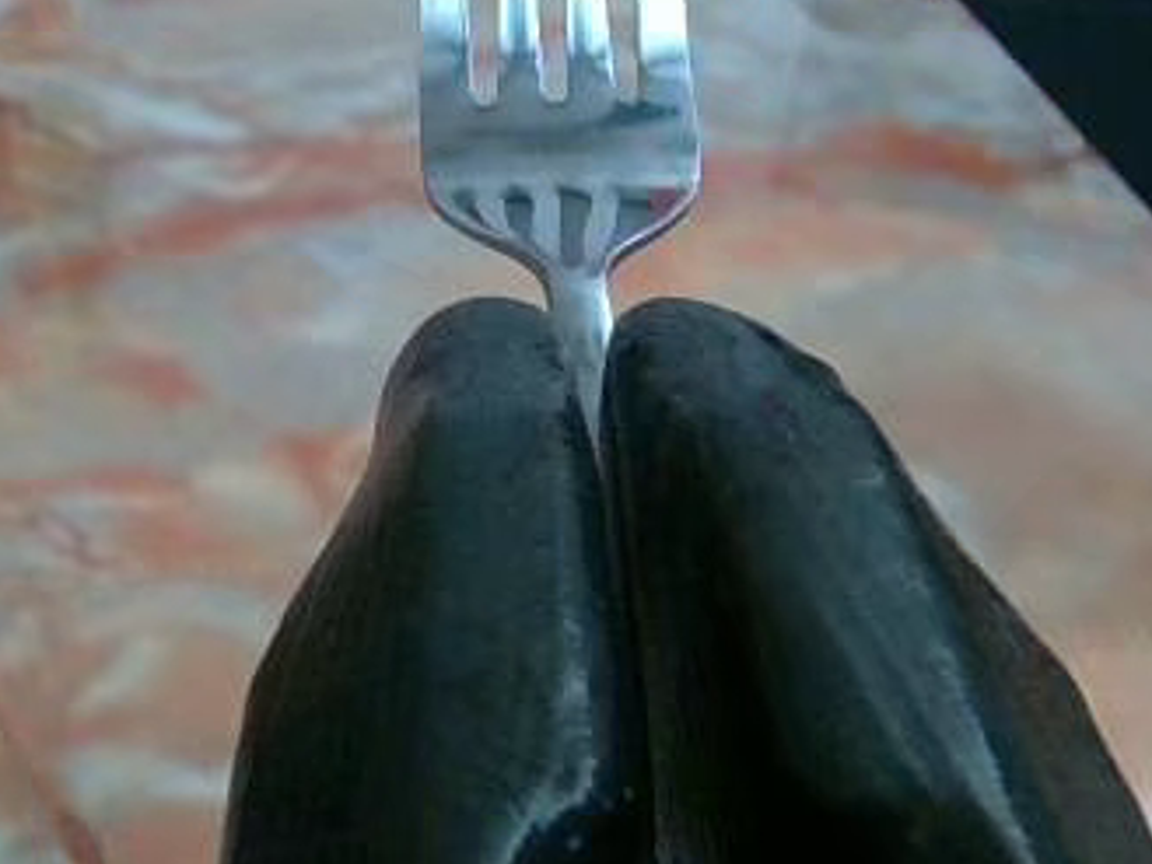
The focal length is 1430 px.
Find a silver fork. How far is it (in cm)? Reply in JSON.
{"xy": [572, 176], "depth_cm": 11.9}
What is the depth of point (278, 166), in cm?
42.8
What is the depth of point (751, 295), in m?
0.362
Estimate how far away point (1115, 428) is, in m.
0.313
